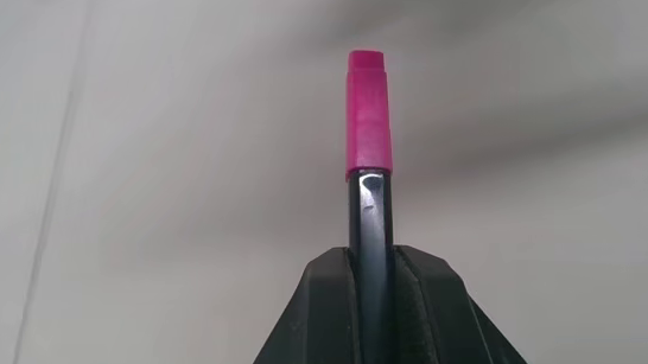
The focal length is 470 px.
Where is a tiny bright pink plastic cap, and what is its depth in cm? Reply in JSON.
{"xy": [366, 113], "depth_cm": 10.6}
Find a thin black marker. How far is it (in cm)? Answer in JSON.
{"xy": [370, 205], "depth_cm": 9.6}
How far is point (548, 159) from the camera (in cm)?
13.1
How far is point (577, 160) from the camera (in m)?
0.13
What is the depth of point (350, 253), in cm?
9.4
